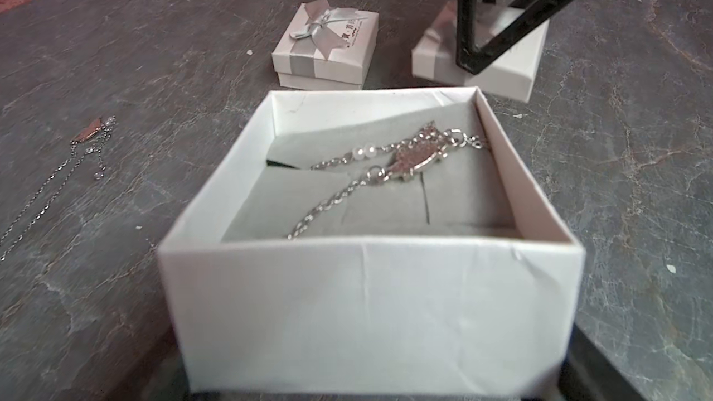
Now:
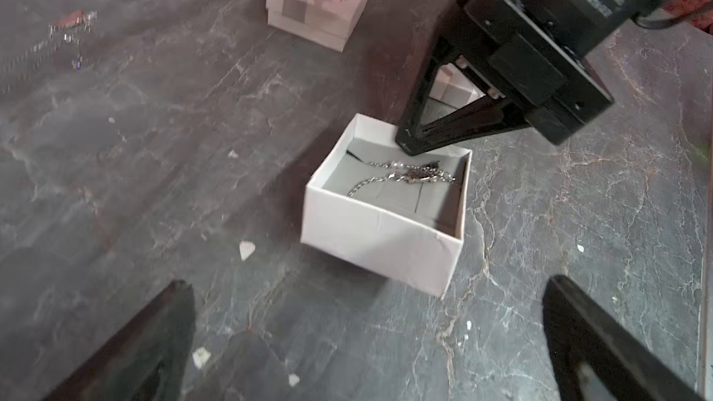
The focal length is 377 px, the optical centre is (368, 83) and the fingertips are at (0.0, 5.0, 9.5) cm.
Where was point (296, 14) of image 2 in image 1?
[306, 70]
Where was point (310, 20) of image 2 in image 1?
[320, 74]
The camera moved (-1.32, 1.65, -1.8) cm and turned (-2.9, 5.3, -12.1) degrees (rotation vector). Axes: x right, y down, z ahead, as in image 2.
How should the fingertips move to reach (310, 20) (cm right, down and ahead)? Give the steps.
In image 1: (320, 74)
Lens distortion: small, but non-square pixels can throw off triangulation
Depth ≈ 32.0 cm
Right of the camera ≈ -4.9 cm
Down from the camera ≈ -5.0 cm
From the fingertips = (right, down, depth) - fingertips = (-4.9, -5.0, 32.0) - (0.0, 5.0, 9.5) = (-4.9, -10.0, 22.5) cm
Between the fingers? no
